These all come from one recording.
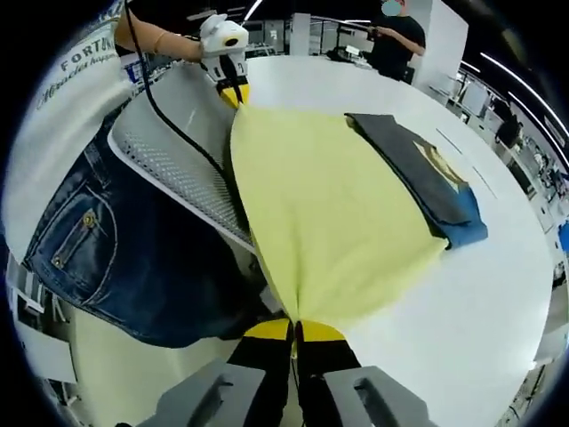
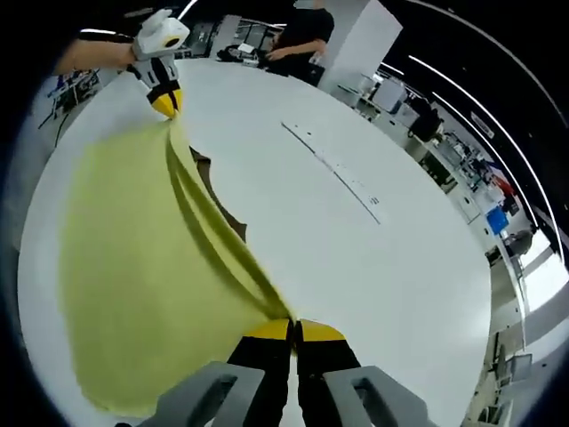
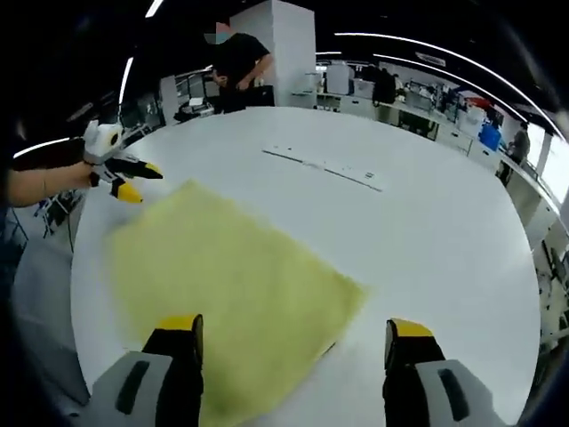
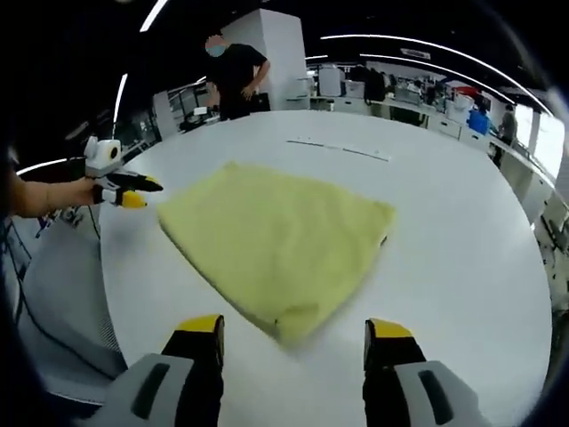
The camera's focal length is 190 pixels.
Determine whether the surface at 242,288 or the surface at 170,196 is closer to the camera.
the surface at 242,288
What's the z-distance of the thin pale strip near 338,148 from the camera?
approximately 42.8 centimeters
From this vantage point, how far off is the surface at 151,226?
approximately 28.4 centimeters
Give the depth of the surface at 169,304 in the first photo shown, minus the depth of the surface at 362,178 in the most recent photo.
-13.7 centimeters
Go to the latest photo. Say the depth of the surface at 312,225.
approximately 23.1 centimeters
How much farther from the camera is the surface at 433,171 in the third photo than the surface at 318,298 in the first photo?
22.9 centimeters
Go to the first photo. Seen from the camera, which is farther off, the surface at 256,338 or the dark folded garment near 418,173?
the dark folded garment near 418,173
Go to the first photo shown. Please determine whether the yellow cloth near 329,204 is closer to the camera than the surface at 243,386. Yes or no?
no
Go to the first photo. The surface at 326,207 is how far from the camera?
approximately 19.6 centimeters
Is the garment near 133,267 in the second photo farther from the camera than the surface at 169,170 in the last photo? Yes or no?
no
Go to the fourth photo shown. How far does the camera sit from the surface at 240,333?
approximately 14.5 centimeters
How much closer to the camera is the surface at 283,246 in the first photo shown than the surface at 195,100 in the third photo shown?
91.0 centimeters
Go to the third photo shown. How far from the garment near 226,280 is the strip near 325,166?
approximately 29.0 centimeters
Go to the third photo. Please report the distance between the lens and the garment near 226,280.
approximately 18.6 centimeters
